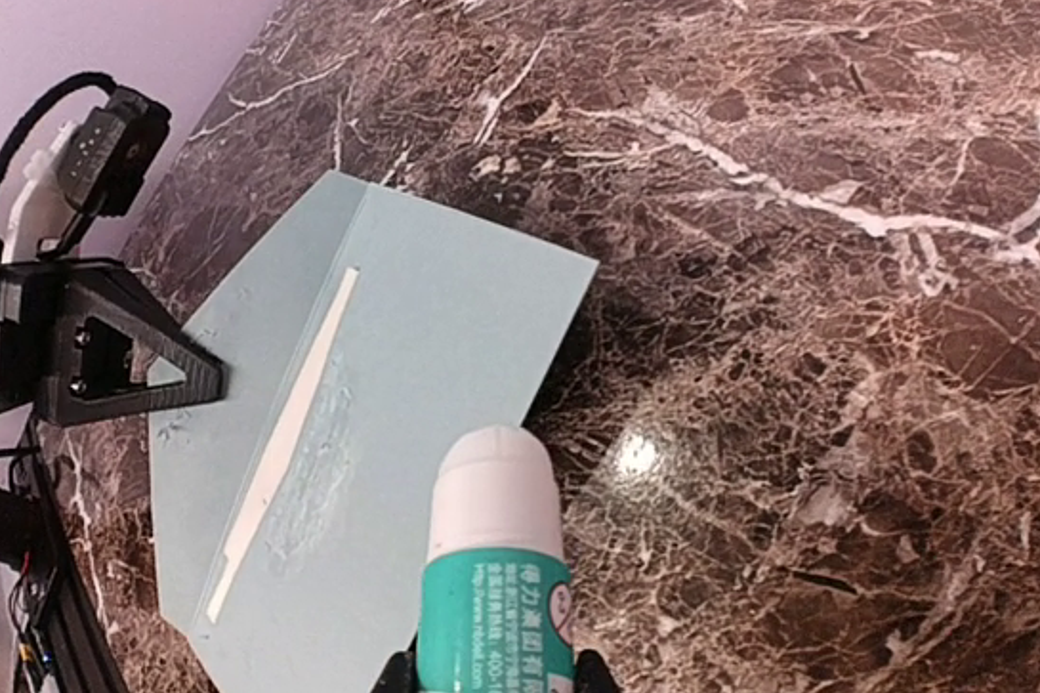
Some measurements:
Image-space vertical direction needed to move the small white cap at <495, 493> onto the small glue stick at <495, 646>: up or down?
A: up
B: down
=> B: down
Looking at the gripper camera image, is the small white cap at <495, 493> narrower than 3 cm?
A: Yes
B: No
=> A: Yes
